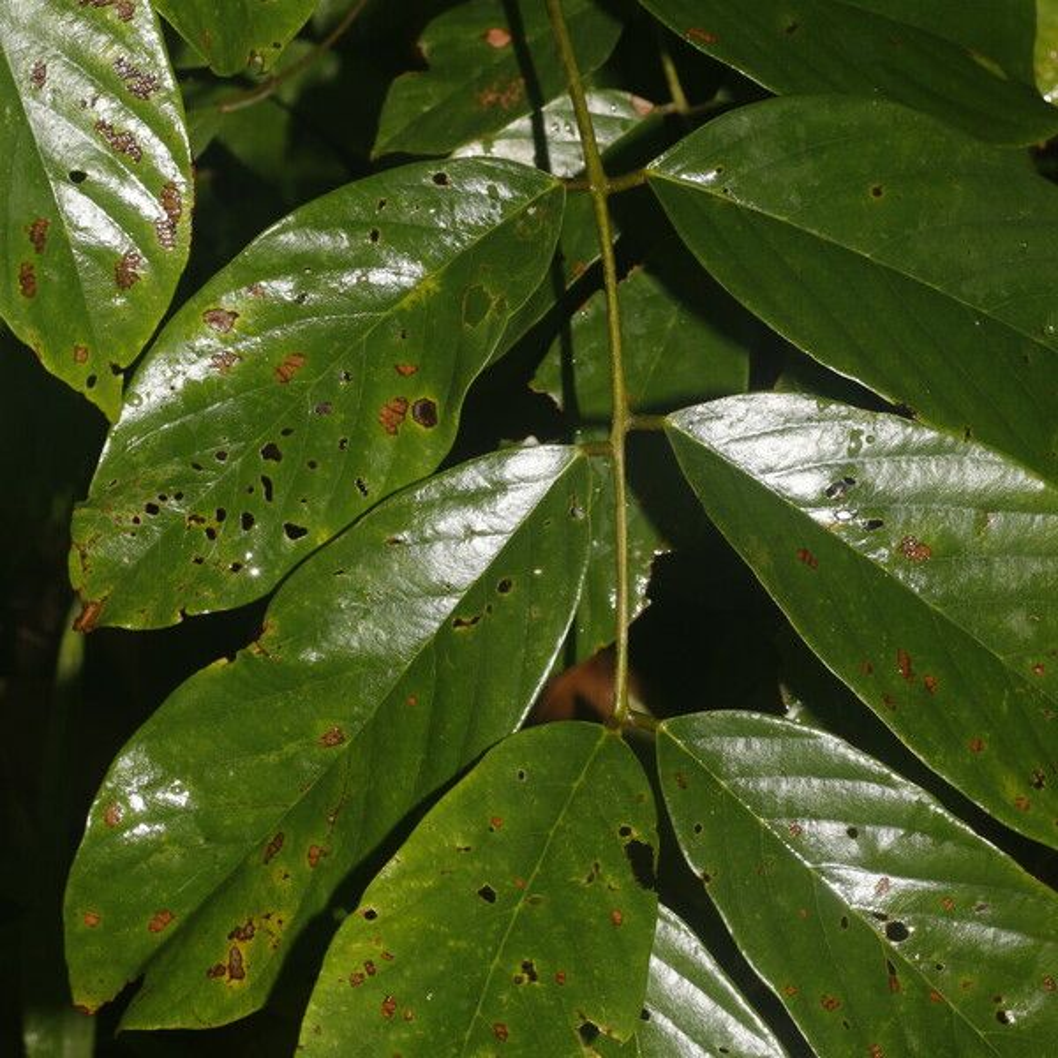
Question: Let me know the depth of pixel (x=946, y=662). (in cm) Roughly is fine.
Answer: 36

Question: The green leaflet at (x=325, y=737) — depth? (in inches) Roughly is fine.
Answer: 14

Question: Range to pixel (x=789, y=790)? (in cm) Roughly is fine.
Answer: 35

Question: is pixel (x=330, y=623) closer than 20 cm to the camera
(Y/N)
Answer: N

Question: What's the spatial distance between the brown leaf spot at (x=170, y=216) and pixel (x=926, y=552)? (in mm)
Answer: 147

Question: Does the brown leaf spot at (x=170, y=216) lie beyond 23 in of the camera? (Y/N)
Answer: N

